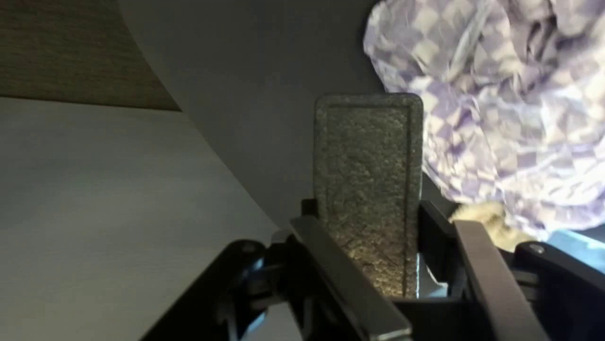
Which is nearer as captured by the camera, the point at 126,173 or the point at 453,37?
the point at 453,37

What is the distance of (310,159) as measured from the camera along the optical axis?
31.9 centimetres

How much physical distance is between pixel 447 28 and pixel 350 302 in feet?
0.723

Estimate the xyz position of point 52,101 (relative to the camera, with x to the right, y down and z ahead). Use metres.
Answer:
(-0.678, -0.191, 0.935)

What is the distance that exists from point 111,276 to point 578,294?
1.831 ft

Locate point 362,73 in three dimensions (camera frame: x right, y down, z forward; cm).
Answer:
(4.7, -7.9, 27.6)

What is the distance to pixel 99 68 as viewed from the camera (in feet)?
3.141

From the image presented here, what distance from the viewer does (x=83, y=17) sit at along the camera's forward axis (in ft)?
2.918

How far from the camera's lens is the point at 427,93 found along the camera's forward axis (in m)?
0.264

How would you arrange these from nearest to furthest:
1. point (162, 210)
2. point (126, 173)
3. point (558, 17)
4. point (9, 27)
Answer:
point (558, 17) → point (162, 210) → point (126, 173) → point (9, 27)

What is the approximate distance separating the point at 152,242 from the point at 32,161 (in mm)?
341

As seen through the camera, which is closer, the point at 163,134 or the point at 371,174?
the point at 371,174

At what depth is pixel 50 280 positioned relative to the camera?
1.589ft

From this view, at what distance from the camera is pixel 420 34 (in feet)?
0.803

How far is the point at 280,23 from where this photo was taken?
245mm

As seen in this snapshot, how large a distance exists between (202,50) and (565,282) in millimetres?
242

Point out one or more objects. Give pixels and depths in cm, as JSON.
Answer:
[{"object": "black eraser", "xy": [368, 157], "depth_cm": 15.3}, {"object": "dark chair seat", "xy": [265, 94], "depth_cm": 27.7}]

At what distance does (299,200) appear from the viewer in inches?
13.69
